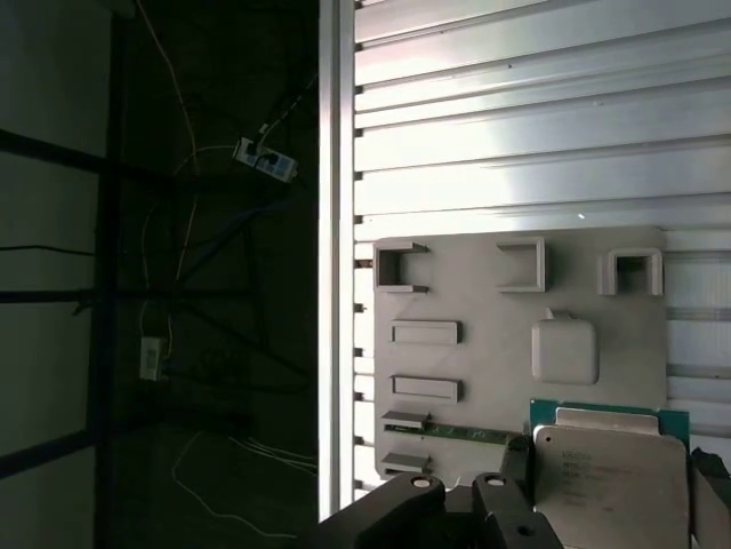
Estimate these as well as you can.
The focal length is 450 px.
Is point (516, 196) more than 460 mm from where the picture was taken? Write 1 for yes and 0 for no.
0

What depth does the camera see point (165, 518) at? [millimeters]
1529 mm

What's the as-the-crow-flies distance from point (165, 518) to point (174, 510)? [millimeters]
57 mm

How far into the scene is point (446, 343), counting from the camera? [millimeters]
313 mm

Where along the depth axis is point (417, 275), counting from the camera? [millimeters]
326 mm

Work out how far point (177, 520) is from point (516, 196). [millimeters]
1646 mm

